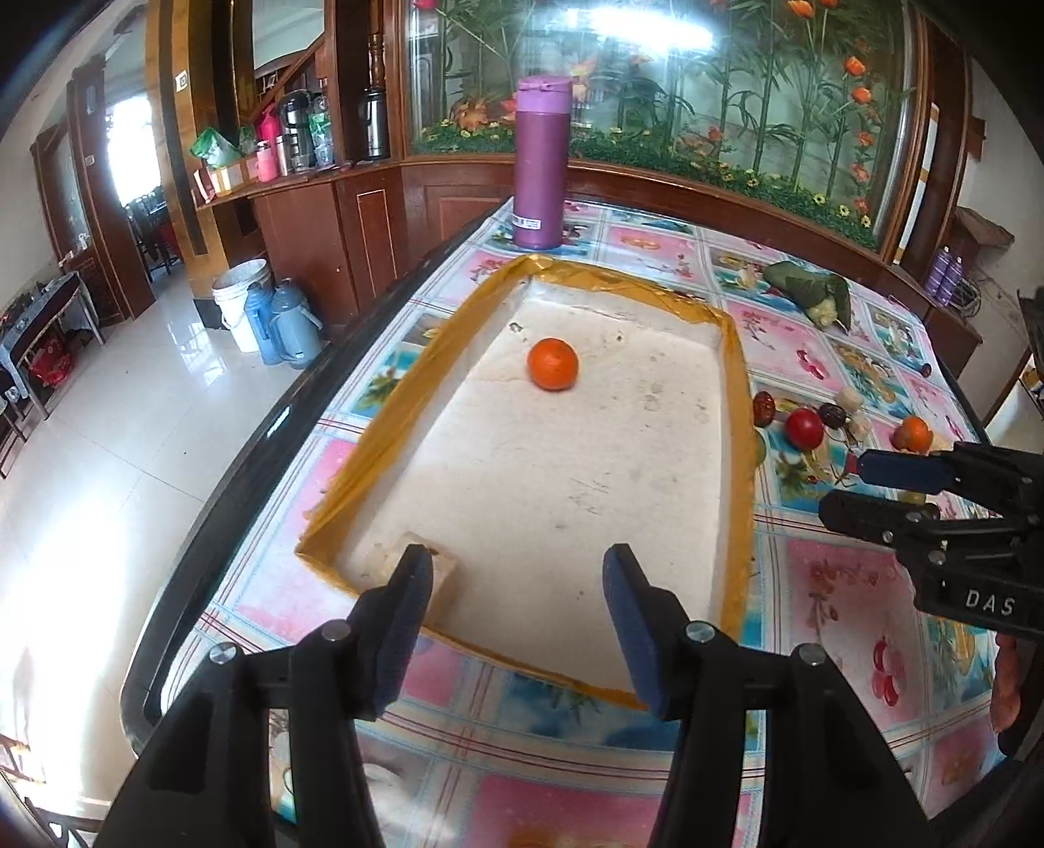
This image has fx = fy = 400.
### If the gripper always grabs whichever remaining object is closest to the camera, would it grab the small orange at pixel (552,363) later than the purple flask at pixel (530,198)?
no

### Someone says the small orange at pixel (552,363) is nearer to the camera than the purple flask. Are they right?
yes

